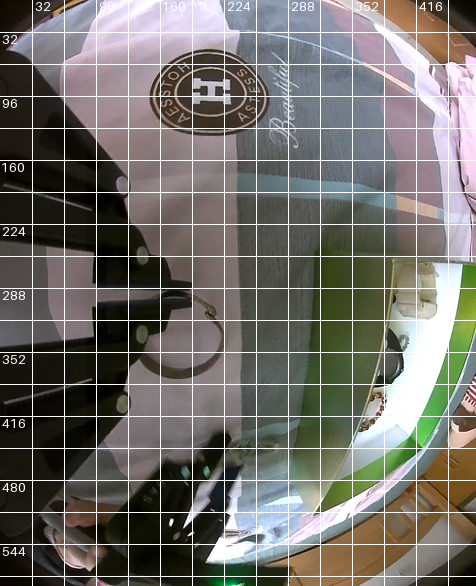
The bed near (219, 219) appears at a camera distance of 0.13m.
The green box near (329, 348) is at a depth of 0.14m.
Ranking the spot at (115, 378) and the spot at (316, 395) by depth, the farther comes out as the spot at (316, 395).
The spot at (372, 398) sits 0.21m from the camera.
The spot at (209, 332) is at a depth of 0.15m.
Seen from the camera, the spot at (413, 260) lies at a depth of 0.09m.
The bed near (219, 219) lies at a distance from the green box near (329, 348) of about 0.11m.
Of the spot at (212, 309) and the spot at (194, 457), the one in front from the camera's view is the spot at (212, 309).
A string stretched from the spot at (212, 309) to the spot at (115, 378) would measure 0.08m.
